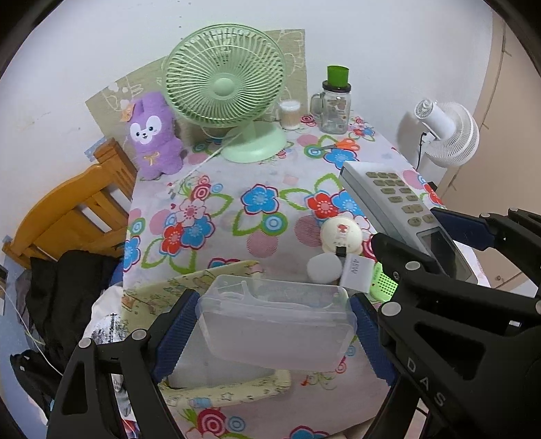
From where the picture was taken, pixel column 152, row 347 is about 62 millimeters away.
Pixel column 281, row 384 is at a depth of 157 millimeters.
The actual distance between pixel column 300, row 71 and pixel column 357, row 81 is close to 208 millimeters.
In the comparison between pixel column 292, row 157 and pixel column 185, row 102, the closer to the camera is pixel column 185, row 102.
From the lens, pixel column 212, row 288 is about 112 millimeters away.
